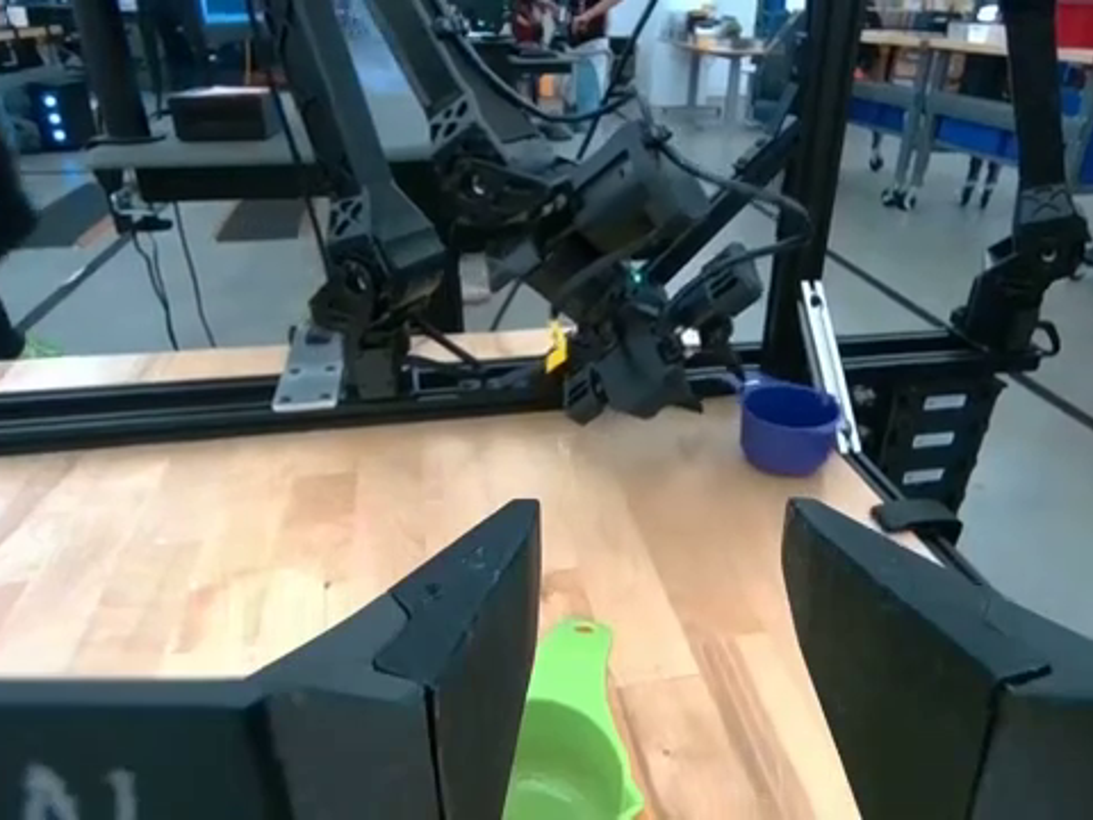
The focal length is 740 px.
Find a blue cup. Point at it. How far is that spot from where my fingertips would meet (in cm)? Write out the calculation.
Where the fingertips would meet: pixel (664, 546), depth: about 11.0 cm
Blue cup: pixel (789, 411), depth: about 59.8 cm
Forward = object depth - fingertip depth = 59.8 - 11.0 = 48.8 cm
Right of the fingertips: about 14.7 cm
Down from the fingertips: about -2.4 cm
Distance = sqrt(forward^2 + right^2 + down^2) = sqrt(48.8^2 + 14.7^2 + (-2.4)^2) = 51.0 cm
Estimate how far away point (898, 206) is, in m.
4.649
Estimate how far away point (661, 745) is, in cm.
35.4
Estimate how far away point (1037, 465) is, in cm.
218.8
